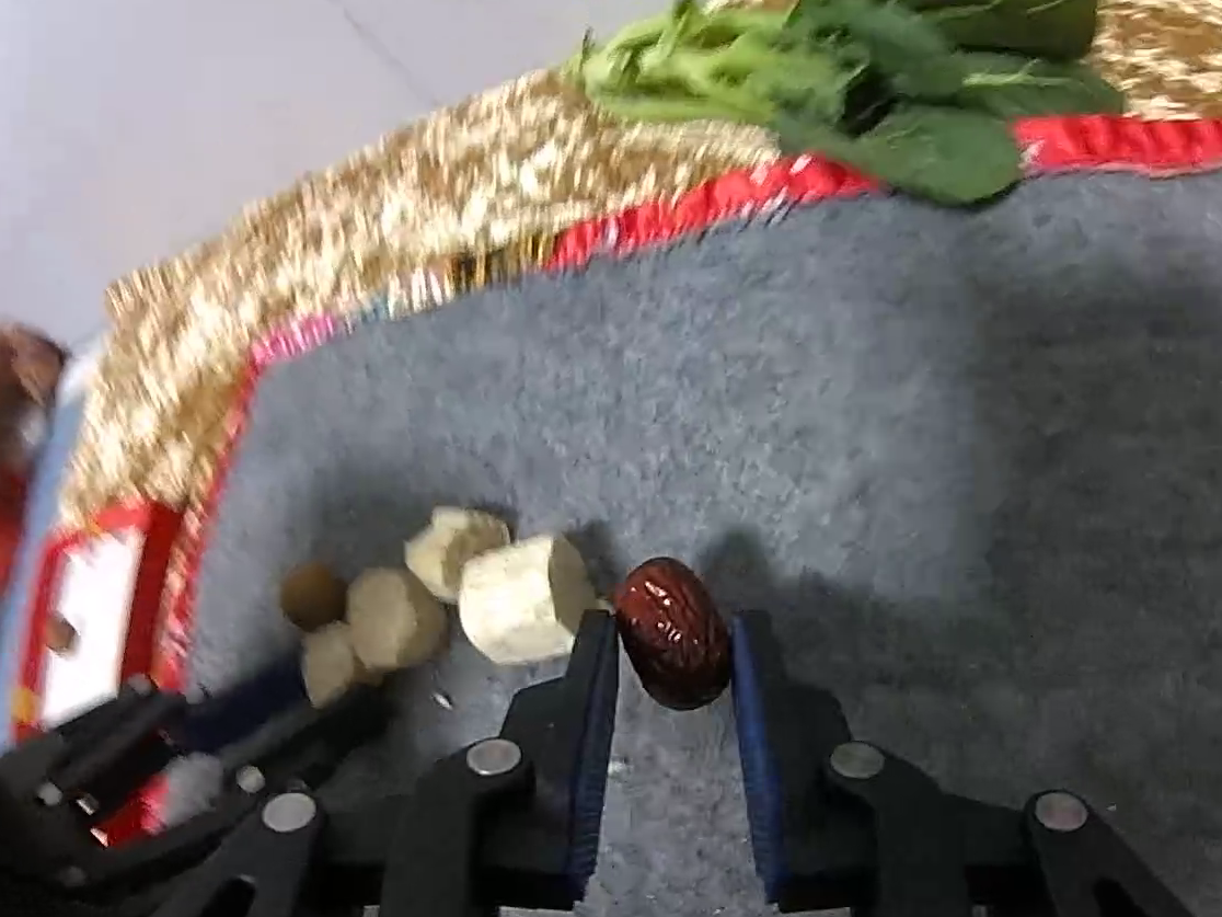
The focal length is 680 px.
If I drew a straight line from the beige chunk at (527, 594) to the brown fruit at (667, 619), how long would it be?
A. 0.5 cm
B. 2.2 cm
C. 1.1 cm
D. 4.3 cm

D

